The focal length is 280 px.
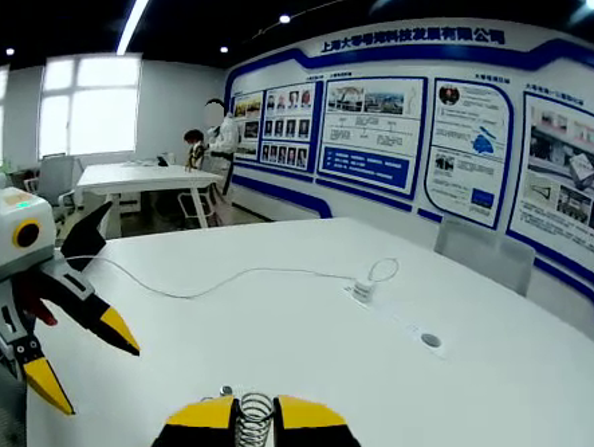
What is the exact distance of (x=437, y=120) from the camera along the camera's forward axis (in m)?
1.983

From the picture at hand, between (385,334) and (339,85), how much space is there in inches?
112.21

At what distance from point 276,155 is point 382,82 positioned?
1.786 meters

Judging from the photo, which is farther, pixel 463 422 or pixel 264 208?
pixel 264 208

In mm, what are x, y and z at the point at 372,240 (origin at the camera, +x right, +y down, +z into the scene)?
(272, 57, 996)

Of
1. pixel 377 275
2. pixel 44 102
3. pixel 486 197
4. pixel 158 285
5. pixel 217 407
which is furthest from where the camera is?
pixel 44 102

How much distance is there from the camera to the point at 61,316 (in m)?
0.321

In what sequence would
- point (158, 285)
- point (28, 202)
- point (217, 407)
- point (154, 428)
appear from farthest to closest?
point (158, 285), point (154, 428), point (28, 202), point (217, 407)

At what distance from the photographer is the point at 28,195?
15.6cm

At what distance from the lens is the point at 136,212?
358.8cm

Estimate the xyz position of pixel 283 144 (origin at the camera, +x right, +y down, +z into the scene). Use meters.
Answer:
(-0.152, -1.025, 3.548)

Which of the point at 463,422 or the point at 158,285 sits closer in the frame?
the point at 463,422

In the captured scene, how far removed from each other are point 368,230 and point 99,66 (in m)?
4.738

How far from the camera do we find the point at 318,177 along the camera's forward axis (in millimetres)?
3131

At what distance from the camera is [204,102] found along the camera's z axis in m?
4.556

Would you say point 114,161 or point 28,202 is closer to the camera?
point 28,202

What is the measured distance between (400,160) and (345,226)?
4.900ft

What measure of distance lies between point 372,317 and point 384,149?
2221 mm

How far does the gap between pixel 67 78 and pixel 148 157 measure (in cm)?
208.1

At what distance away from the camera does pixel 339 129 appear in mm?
2820

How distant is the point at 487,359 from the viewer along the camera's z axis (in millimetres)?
391

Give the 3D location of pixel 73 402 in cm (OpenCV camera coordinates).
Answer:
(-24.5, 19.2, 19.0)

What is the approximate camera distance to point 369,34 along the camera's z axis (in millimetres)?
2346
